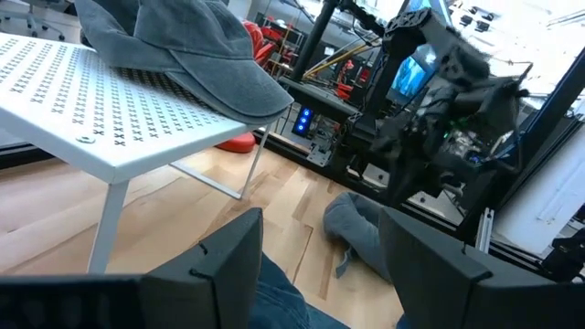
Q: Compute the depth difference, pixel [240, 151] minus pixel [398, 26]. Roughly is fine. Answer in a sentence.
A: With pixel [398, 26] set to zero depth, pixel [240, 151] sits at 5 inches.
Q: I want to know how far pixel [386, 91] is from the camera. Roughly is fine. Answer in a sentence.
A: Pixel [386, 91] is at a depth of 27 inches.
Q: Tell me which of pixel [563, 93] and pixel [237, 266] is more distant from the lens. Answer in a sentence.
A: As for pixel [563, 93] and pixel [237, 266], the farther away is pixel [563, 93].
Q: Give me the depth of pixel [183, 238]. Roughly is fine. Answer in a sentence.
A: Seen from the camera, pixel [183, 238] lies at a depth of 15 inches.
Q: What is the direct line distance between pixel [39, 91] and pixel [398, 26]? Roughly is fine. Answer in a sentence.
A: The straight-line distance between pixel [39, 91] and pixel [398, 26] is 25 inches.
